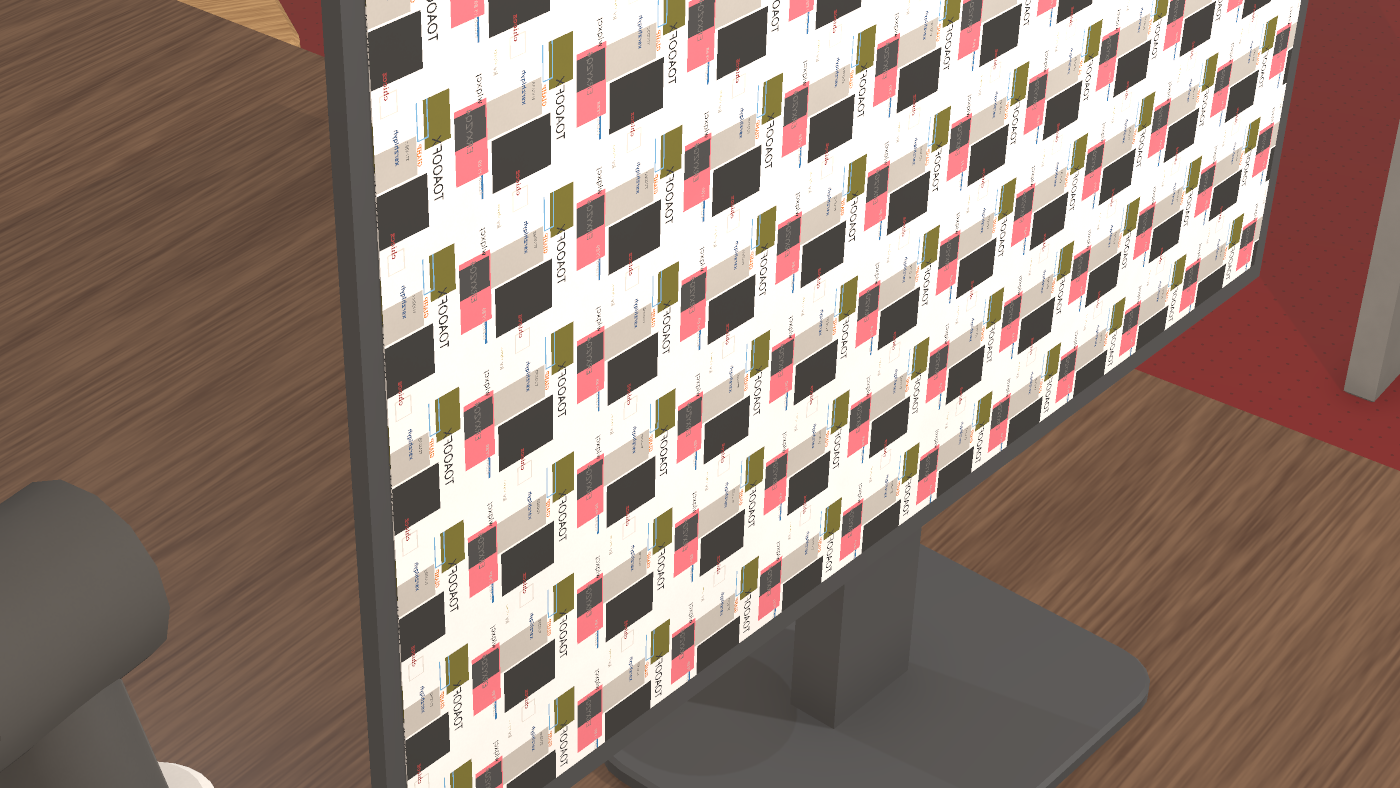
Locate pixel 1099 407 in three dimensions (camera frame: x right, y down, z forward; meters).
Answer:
(0.216, 0.007, 1.348)

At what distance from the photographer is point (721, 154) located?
2.797 feet

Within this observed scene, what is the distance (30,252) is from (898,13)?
2.357ft

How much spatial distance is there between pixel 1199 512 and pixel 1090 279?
211 millimetres

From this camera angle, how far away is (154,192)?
59.57 inches

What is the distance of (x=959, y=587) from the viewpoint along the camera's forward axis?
1.200 m

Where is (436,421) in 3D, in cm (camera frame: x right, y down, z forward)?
(-8.3, 0.9, 78.9)

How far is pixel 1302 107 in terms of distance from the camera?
3.262 m

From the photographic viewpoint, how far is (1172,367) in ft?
8.995

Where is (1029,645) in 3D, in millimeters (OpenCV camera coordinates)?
(154, 117, 1166)

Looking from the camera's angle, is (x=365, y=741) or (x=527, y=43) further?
(x=365, y=741)

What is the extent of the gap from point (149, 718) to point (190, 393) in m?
0.260

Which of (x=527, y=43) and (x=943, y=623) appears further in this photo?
(x=943, y=623)

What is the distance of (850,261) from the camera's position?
946mm

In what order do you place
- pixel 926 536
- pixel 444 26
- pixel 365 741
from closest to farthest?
pixel 444 26 → pixel 365 741 → pixel 926 536

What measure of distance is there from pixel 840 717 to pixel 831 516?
0.139 metres

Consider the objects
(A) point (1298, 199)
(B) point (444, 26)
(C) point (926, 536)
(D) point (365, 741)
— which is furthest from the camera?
(A) point (1298, 199)

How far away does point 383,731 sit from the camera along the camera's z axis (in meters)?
0.834

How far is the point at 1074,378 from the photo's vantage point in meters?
1.140

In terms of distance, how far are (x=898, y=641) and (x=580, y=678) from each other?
253 mm

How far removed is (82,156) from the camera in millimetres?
1547

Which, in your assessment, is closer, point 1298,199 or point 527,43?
point 527,43

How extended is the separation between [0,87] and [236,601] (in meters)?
0.571
